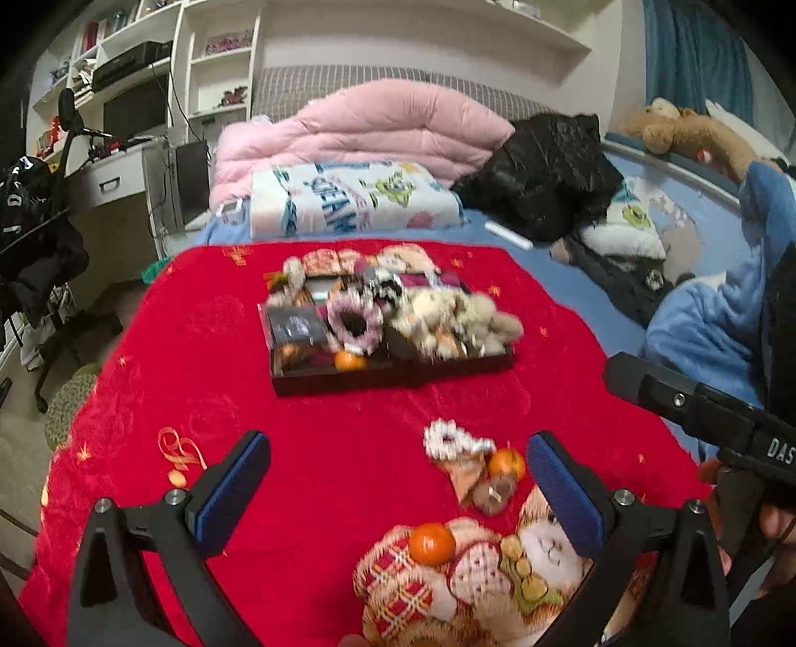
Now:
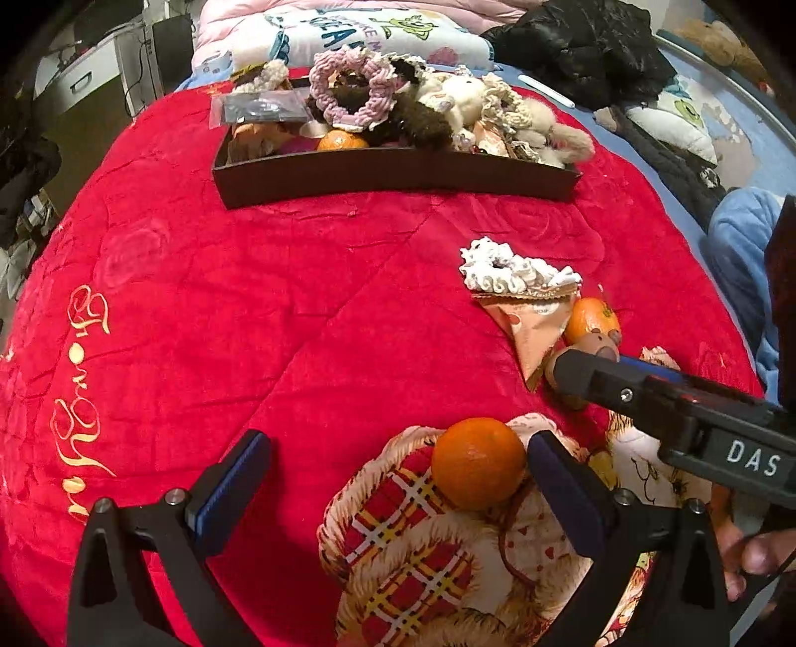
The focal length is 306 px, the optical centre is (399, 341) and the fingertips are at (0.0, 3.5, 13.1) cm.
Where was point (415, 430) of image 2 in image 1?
[399, 527]
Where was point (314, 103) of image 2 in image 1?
[330, 325]
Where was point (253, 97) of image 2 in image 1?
[289, 314]
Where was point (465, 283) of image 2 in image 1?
[425, 452]
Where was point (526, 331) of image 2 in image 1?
[456, 478]
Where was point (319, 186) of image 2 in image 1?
[337, 388]
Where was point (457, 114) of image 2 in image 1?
[423, 326]
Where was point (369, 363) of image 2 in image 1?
[374, 497]
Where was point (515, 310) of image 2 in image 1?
[451, 467]
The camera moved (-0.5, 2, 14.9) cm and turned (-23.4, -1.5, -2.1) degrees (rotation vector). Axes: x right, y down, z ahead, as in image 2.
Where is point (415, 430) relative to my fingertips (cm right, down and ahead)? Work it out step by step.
Match in image 1: (399, 527)
Lens distortion: too large to triangulate
Depth by eye ≈ 12.8 cm
Right of the camera = (x - centre x) * depth / focal length = (415 - 399) * 12.8 / 306 = 0.7 cm
Down from the camera = (y - centre y) * depth / focal length = (430 - 341) * 12.8 / 306 = 3.7 cm
From the fingertips = (right, down, depth) - fingertips = (0.7, 3.7, 12.8) - (0.0, 3.5, 13.1) = (0.7, 0.2, -0.3) cm
Between the fingers? yes
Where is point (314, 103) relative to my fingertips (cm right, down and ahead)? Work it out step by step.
Match in image 1: (330, 325)
Lens distortion: too large to triangulate
Depth by eye ≈ 17.9 cm
Right of the camera ≈ -6.7 cm
Down from the camera ≈ -18.8 cm
From the fingertips = (right, down, depth) - fingertips = (-6.7, -18.8, 17.9) - (0.0, 3.5, 13.1) = (-6.7, -22.3, 4.8) cm
Between the fingers? no
